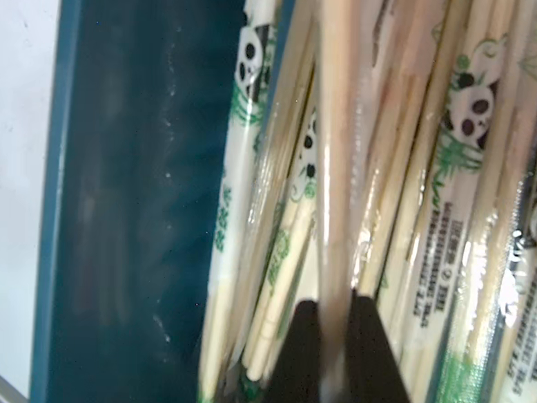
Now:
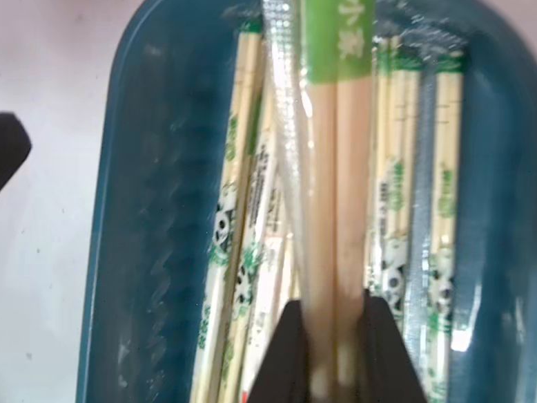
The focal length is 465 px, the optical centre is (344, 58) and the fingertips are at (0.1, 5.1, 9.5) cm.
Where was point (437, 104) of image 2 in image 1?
out of view
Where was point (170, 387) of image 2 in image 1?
[183, 284]
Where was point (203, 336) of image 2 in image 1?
[221, 231]
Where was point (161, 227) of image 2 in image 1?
[160, 54]
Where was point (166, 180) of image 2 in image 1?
out of view
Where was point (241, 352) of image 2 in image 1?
[302, 248]
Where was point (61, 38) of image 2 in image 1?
out of view
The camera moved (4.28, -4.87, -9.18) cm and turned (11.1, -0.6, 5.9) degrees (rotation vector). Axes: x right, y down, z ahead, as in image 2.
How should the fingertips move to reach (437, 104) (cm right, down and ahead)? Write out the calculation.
Same point in image 1: out of view, so can't triangulate
Depth by eye ≈ 19.3 cm
Right of the camera = (x - centre x) · depth / focal length = (437 - 344) · 19.3 / 465 = 3.9 cm
Down from the camera = (y - centre y) · depth / focal length = (104 - 58) · 19.3 / 465 = 1.9 cm
From the fingertips = (right, down, depth) - fingertips = (3.9, 1.9, 19.3) - (0.1, 5.1, 9.5) = (3.8, -3.2, 9.8) cm
Between the fingers? no
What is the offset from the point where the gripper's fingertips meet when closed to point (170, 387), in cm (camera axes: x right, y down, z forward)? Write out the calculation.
Same point in image 1: (183, 284)
Lens distortion: small, but non-square pixels can throw off triangulation
Depth by eye ≈ 22.6 cm
Right of the camera ≈ -8.4 cm
Down from the camera ≈ 14.9 cm
From the fingertips = (right, down, depth) - fingertips = (-8.4, 14.9, 22.6) - (0.1, 5.1, 9.5) = (-8.5, 9.8, 13.1) cm
Between the fingers? no
